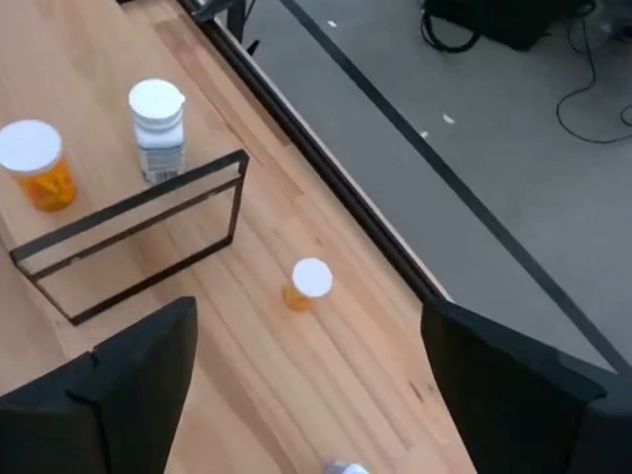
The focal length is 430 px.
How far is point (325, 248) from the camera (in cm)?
55.6
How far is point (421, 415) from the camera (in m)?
0.486
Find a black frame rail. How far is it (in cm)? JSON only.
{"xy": [65, 232], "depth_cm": 31.7}
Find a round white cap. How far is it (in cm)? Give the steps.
Position in the image: (311, 271)
Edges: (292, 277), (332, 277)
Size in the image = 332 - 292 = 40 px
True size: about 4.4 cm
Distance from the camera = focal length * true size / size in the image = 430 * 4.4 / 40 = 47.3 cm
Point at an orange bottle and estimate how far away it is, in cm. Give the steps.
Position in the image: (28, 140)
Edges: (9, 124), (72, 200)
Size in the image = sqrt((72 - 9)^2 + (200 - 124)^2) = 99 px
True size: about 7.3 cm
Distance from the camera = focal length * true size / size in the image = 430 * 7.3 / 99 = 31.7 cm
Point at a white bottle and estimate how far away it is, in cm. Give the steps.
Position in the image: (156, 98)
Edges: (153, 80), (171, 176)
Size in the image = sqrt((171 - 153)^2 + (176 - 80)^2) = 98 px
True size: about 7.8 cm
Distance from the camera = focal length * true size / size in the image = 430 * 7.8 / 98 = 34.2 cm
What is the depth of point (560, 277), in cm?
163.0
